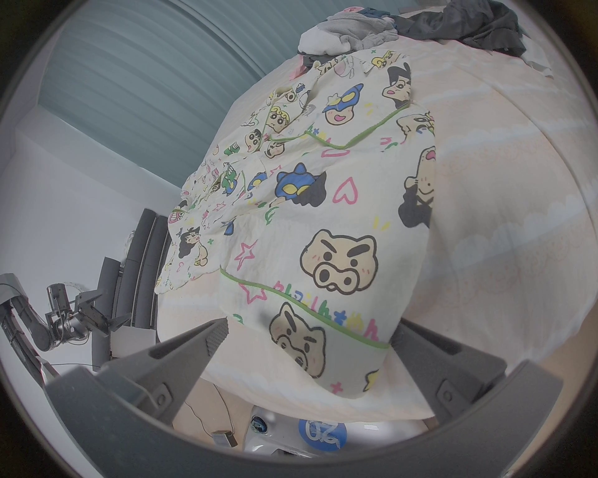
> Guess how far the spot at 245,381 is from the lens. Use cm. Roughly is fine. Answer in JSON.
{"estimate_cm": 11}
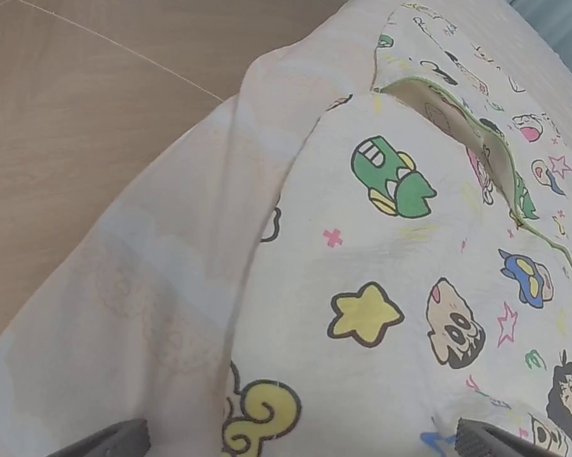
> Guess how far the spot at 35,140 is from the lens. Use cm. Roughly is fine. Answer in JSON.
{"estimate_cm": 53}
